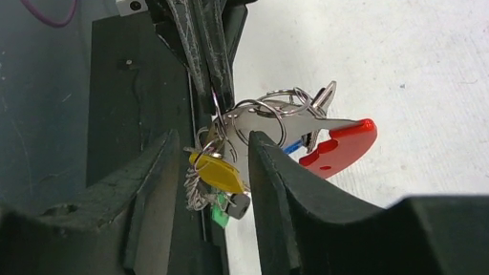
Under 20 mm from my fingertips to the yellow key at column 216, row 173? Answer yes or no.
no
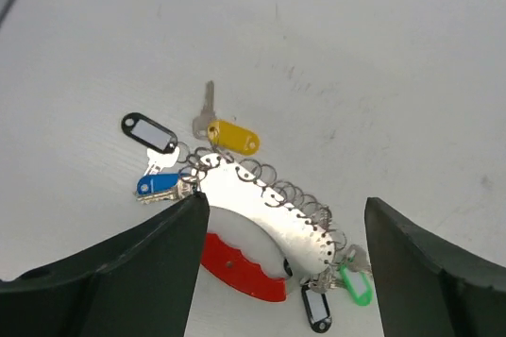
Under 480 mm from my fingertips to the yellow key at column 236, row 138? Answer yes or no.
yes
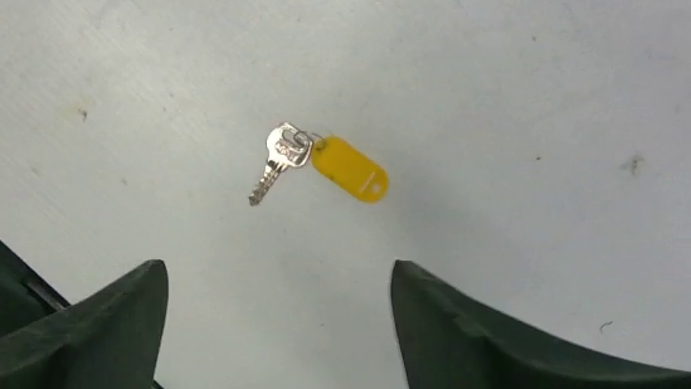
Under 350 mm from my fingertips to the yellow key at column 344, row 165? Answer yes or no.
yes
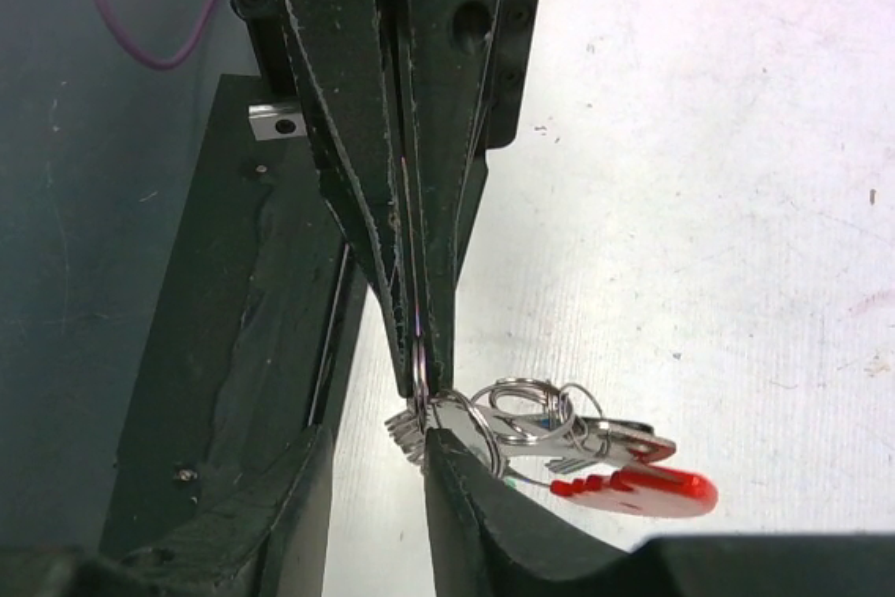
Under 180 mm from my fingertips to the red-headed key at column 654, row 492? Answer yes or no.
yes
